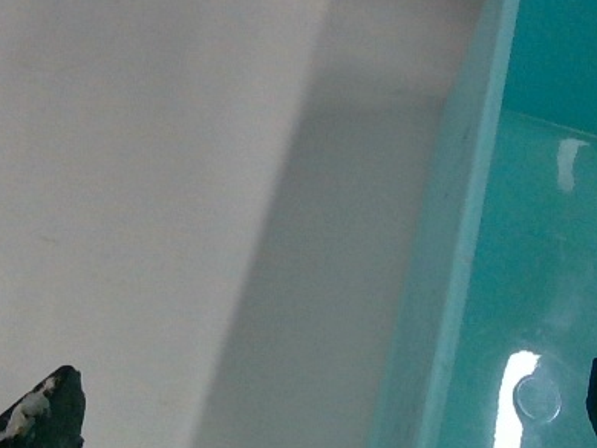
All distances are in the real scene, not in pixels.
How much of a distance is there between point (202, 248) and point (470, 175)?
124 millimetres

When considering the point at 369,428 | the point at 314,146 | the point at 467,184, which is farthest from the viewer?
the point at 314,146

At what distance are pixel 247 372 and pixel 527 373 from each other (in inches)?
3.68

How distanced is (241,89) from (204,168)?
3.8 centimetres

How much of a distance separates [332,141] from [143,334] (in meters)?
0.101

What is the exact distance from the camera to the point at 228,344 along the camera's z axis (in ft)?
0.672

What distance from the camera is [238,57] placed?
0.827 ft

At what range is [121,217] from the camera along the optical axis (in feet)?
0.718

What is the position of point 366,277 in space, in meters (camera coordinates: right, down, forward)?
(0.024, 0.019, 0.220)

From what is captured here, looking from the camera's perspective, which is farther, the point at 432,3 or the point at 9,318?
the point at 432,3

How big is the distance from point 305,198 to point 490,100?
0.377 ft

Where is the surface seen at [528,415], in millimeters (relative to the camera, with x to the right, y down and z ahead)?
(75, 63, 200)

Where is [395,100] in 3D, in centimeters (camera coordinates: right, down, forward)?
(3.9, -5.0, 25.1)

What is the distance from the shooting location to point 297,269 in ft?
0.713

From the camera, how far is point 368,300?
0.216m

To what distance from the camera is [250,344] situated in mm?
205

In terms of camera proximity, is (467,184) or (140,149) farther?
(140,149)

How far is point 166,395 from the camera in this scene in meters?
0.197

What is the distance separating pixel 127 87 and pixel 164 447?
13.6 centimetres

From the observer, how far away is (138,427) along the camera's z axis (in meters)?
0.192

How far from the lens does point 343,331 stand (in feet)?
0.688

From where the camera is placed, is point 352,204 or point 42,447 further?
point 352,204

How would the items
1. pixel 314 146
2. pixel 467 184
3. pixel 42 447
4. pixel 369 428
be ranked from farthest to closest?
1. pixel 314 146
2. pixel 369 428
3. pixel 467 184
4. pixel 42 447
